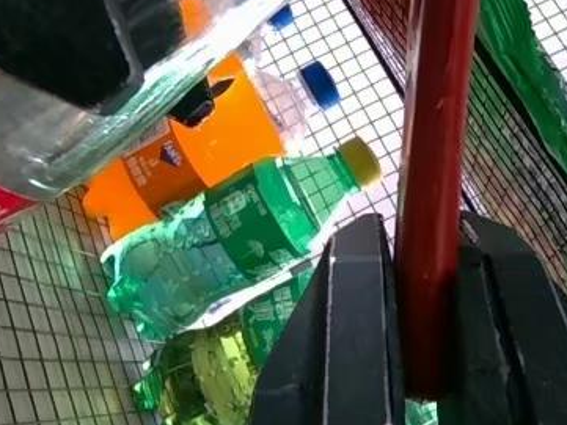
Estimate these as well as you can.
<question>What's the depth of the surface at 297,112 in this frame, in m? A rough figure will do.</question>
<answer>0.38m</answer>
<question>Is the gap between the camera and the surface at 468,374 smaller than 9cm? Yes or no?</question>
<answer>Yes</answer>
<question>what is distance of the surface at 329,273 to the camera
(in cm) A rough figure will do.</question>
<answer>8cm</answer>
